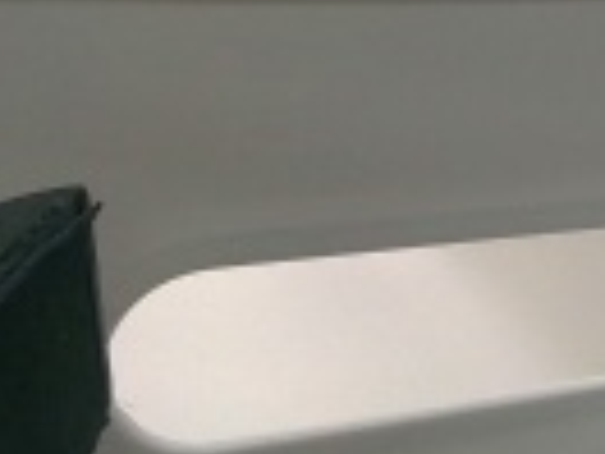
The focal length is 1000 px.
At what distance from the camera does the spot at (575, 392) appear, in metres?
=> 0.145 m from the camera.
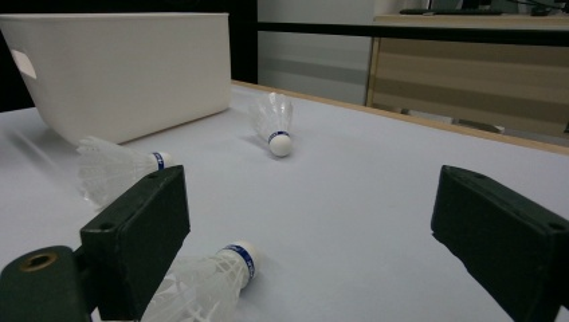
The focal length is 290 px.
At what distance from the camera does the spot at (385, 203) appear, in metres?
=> 0.258 m from the camera.
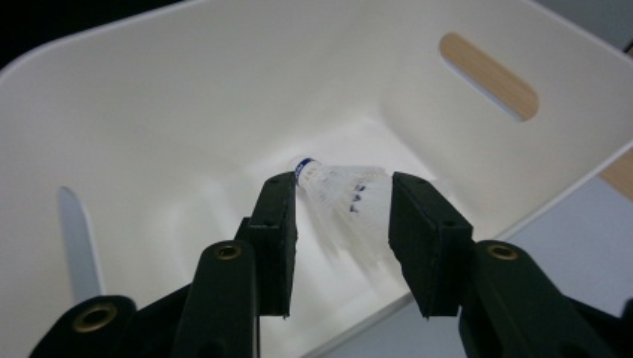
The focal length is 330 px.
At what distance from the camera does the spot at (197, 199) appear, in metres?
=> 0.266 m from the camera.
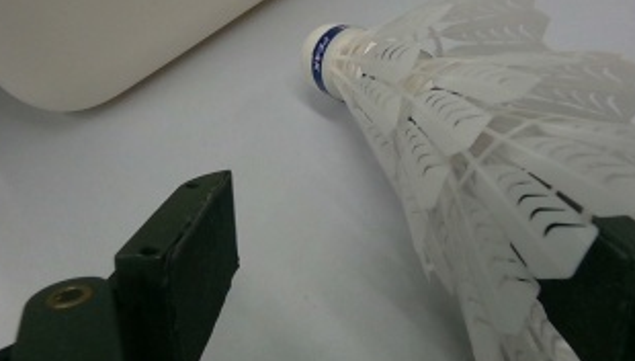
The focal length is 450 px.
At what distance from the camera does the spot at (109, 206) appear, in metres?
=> 0.160 m from the camera.
